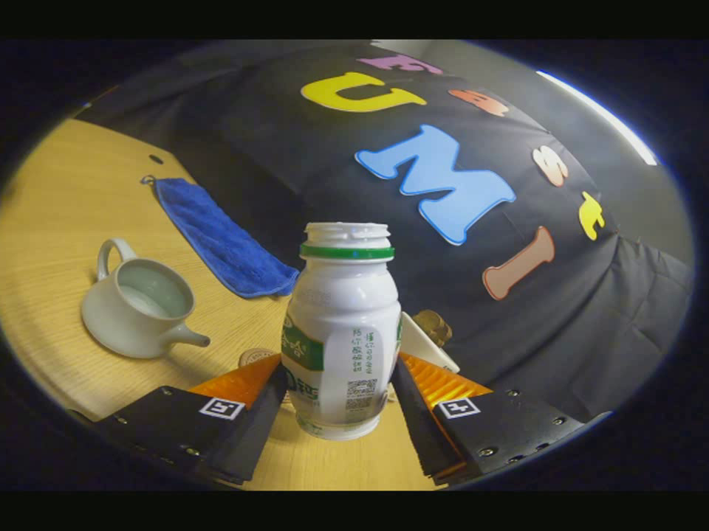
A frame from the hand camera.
point column 263, row 206 depth (mm): 484
point column 283, row 245 z-depth (mm): 500
distance between point column 444, row 144 and point column 394, row 338 (mm): 622
camera range to point column 263, row 236 (mm): 492
camera range to point column 394, row 338 (mm): 103
